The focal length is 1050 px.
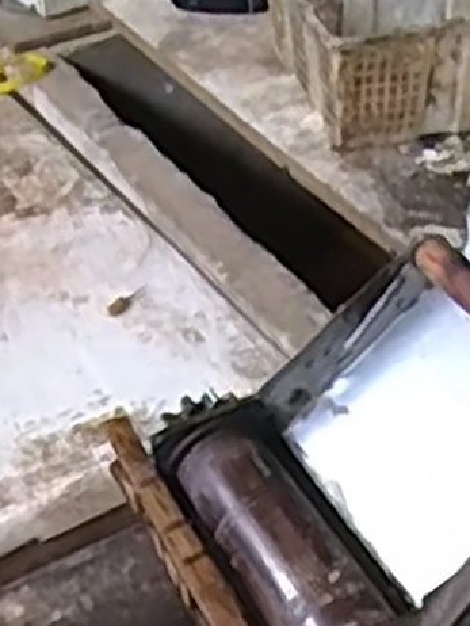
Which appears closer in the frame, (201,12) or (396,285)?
(396,285)

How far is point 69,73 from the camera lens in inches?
62.30

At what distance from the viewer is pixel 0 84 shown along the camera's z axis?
1.558m

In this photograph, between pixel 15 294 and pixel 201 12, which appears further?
pixel 201 12

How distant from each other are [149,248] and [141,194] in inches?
4.45

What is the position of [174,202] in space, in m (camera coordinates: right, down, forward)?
(-0.074, -0.134, 1.275)

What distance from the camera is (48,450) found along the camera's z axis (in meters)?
0.977

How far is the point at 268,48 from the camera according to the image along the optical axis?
1.497 m

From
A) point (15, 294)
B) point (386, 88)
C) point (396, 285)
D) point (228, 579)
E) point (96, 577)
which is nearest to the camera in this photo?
point (228, 579)

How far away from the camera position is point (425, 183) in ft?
4.061

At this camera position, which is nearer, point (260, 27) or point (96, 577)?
point (96, 577)

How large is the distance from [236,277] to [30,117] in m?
0.476

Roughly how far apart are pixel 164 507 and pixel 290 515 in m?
0.078

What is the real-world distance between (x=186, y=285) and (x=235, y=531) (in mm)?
601

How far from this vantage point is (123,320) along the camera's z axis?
1.115m

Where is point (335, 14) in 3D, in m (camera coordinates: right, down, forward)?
(0.149, -0.437, 1.522)

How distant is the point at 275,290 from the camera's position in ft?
3.807

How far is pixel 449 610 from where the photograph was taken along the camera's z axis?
0.452 m

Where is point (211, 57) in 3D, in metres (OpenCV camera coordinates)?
(-0.032, -0.373, 1.517)

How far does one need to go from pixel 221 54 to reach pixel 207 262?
1.493 feet

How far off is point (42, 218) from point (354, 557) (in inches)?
31.20

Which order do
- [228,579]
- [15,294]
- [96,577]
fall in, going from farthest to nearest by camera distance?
[15,294] → [96,577] → [228,579]

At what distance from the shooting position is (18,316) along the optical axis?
1.124 m
